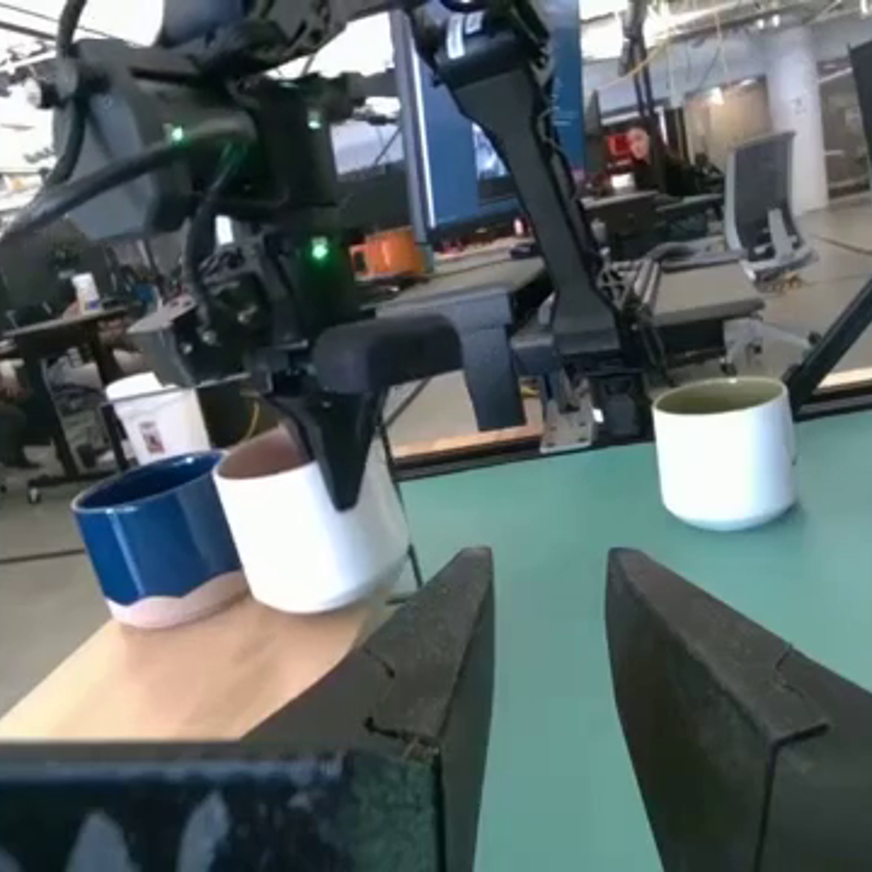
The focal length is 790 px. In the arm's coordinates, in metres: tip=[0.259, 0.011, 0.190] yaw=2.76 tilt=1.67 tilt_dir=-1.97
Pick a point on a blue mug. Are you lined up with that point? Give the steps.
Blue mug: pixel (151, 512)
Spot straight below the gripper: below the image
Offset right in the image ≈ -0.231 m
Offset up in the image ≈ 0.353 m
Image right, in the arm's axes = (cos(yaw), sin(yaw)) = (cos(2.76), sin(2.76)) = (-0.928, 0.372)
Image up, in the arm's axes = (-sin(yaw), cos(yaw)) = (-0.372, -0.928)
Move = offset right * image right + offset up * image up = -0.231 * (-0.928, 0.372) + 0.353 * (-0.372, -0.928) = (0.083, -0.414) m
Goal = tip + move = (0.259, 0.011) + (0.083, -0.414) = (0.342, -0.403) m
Length of the move = sqrt(0.083^2 + (-0.414)^2) = 0.422 m
Lined up (within 0.02 m)? 0.422 >= 0.02, so no
